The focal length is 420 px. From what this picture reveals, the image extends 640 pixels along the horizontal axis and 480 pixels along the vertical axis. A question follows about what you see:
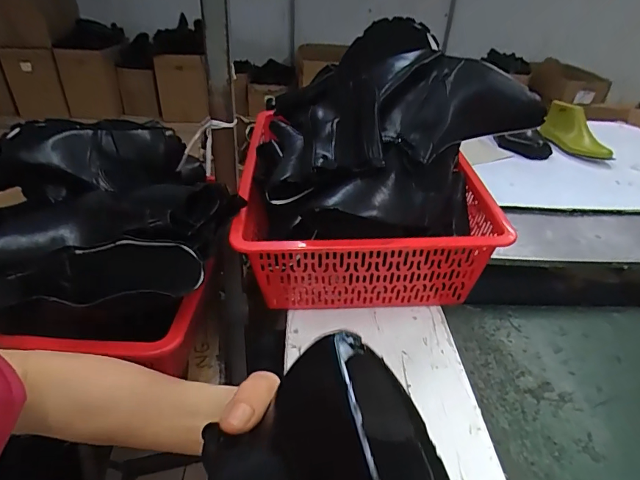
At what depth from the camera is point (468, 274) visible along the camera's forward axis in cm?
59.0

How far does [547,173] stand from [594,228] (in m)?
0.239

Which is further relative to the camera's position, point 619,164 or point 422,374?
point 619,164

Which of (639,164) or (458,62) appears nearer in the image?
(458,62)

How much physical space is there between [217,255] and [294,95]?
0.339 m

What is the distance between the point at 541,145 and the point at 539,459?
873 mm

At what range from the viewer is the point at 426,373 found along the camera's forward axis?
1.758 feet

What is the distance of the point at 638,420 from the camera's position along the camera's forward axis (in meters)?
0.534

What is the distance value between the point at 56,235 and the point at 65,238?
0.038ft

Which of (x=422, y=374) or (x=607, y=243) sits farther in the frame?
(x=607, y=243)

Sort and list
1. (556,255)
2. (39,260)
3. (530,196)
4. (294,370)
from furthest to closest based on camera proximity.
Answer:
(530,196) > (556,255) > (39,260) > (294,370)

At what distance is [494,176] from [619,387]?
550 mm

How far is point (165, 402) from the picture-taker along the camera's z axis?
0.340 m

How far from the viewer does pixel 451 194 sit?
62.6 centimetres

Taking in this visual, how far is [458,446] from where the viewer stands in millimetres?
450

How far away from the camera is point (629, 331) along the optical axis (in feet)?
2.196

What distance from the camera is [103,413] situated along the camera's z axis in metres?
0.344

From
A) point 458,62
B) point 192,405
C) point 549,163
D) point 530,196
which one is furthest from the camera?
point 549,163

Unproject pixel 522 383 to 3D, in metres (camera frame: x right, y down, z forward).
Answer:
(0.282, 0.200, 0.579)

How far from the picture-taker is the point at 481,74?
585 mm

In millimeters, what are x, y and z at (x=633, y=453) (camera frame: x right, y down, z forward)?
(377, 258, 498)

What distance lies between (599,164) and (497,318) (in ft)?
2.279

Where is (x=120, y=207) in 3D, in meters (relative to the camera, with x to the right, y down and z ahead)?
(-0.271, -0.045, 0.584)
